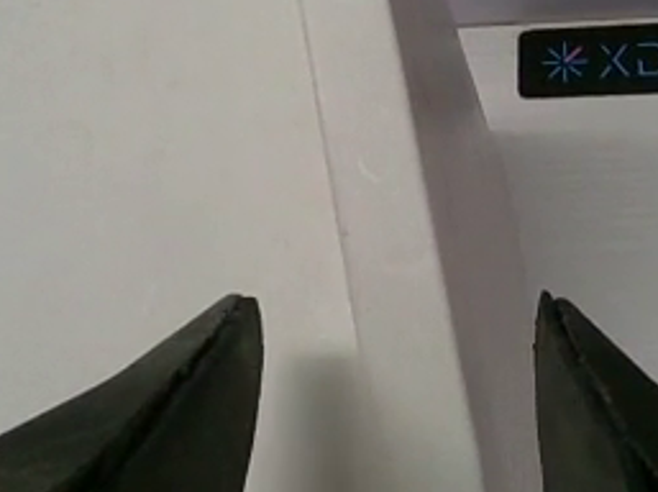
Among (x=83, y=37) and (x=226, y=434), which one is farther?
(x=83, y=37)

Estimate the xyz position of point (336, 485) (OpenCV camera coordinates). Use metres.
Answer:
(0.002, 0.037, 0.159)

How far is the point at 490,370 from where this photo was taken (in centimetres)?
16.5

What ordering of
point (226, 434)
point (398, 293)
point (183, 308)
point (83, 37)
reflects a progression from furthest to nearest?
point (83, 37) → point (183, 308) → point (398, 293) → point (226, 434)

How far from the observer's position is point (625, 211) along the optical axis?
15.80 inches

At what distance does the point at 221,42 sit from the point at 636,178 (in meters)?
0.262

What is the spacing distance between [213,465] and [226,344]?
0.015m

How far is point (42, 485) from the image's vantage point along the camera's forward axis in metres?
0.082

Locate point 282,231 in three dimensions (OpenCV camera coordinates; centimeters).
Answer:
(-0.8, -0.3, 17.4)

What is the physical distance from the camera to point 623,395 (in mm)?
102

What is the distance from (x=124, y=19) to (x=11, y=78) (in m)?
0.025

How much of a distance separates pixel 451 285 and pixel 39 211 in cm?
8.0

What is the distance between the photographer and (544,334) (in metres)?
0.132

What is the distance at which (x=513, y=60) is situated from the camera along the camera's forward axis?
0.435m

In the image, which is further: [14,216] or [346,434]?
[14,216]

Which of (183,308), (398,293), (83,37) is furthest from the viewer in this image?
(83,37)

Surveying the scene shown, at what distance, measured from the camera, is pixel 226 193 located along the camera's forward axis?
0.179m

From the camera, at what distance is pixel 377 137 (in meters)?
0.155

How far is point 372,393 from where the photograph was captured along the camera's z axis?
0.149 m

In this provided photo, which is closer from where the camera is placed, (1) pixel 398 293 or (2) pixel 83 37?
(1) pixel 398 293

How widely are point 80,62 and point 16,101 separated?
0.047 ft

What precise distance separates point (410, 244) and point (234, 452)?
41 millimetres

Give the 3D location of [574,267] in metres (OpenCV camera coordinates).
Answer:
(0.100, 0.009, 0.401)
